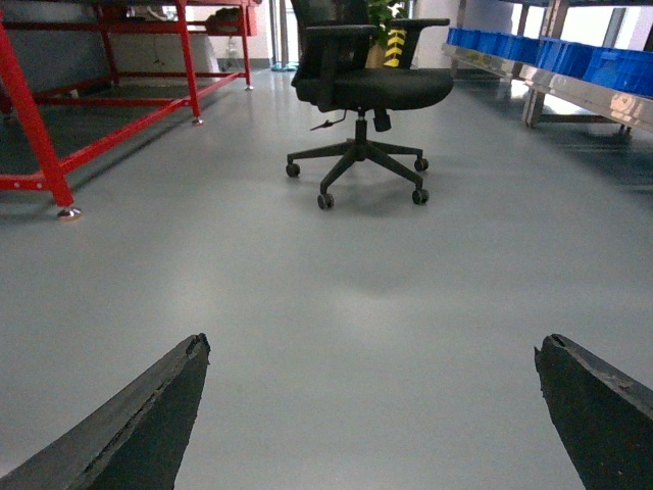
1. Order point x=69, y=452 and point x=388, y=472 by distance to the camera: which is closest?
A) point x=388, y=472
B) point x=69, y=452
B
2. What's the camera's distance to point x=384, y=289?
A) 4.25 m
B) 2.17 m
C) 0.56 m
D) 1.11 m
D
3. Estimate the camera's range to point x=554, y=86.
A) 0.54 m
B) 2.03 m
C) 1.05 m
B
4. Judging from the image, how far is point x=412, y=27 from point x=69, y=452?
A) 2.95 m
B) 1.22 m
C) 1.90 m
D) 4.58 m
C
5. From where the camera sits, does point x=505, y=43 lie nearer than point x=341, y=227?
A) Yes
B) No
B
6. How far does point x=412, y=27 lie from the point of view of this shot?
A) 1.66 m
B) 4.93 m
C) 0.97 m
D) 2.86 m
A
